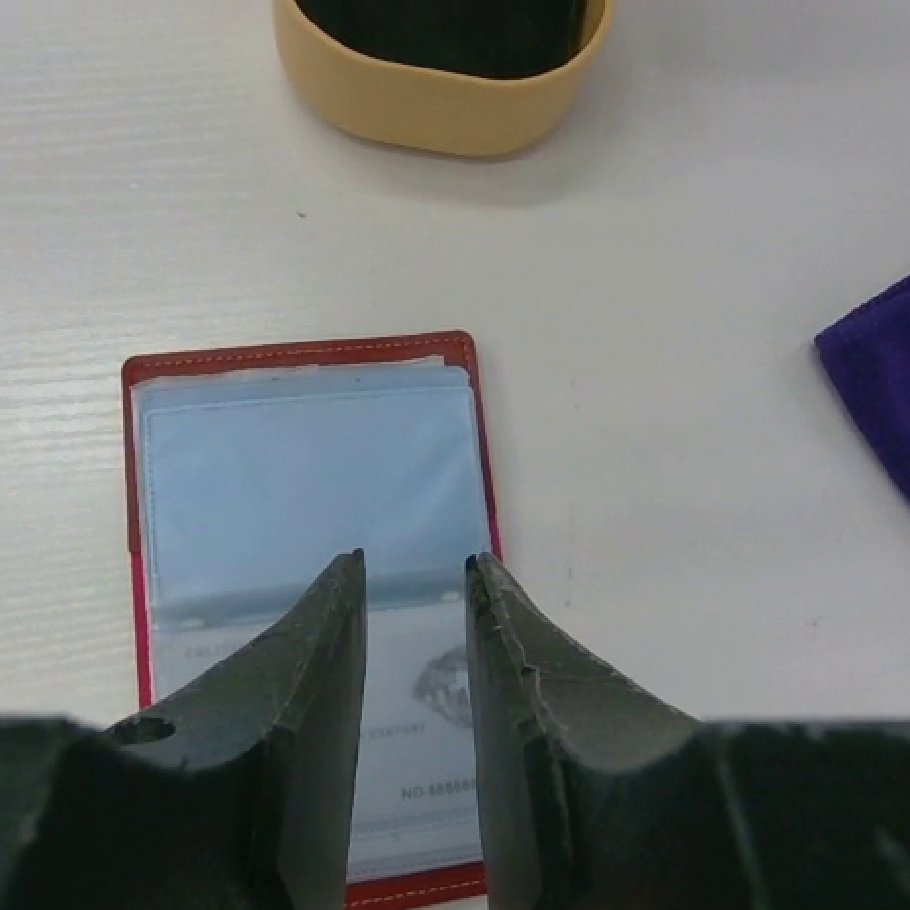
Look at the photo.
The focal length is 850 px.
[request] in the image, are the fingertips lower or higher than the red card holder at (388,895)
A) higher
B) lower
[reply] A)
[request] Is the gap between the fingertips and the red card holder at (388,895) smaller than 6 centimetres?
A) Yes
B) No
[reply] B)
